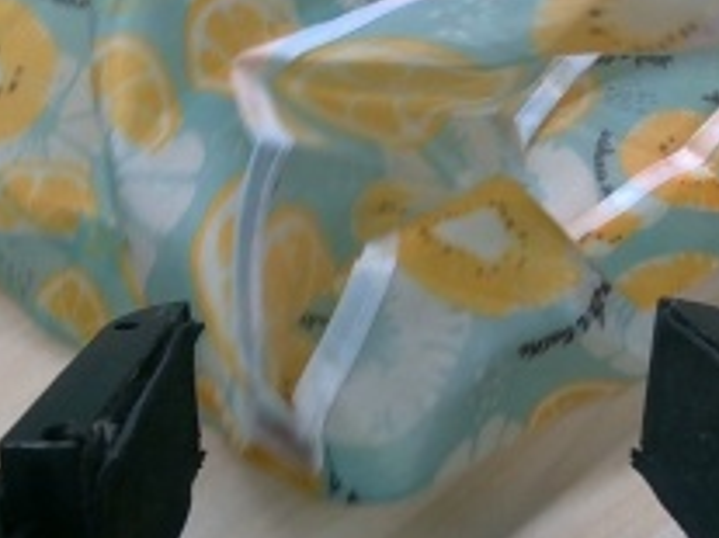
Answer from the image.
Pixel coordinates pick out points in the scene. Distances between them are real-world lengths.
Euclidean point column 286, row 498–point column 661, row 466	10.6 cm
point column 46, row 175 depth	21.1 cm
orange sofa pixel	Orange sofa not visible
